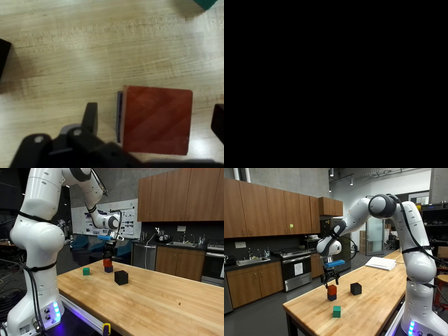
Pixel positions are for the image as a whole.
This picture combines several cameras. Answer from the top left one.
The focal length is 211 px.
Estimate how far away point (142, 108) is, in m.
0.160
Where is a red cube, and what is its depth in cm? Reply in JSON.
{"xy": [158, 120], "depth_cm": 16.0}
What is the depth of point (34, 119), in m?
0.258
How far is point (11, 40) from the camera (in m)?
0.254
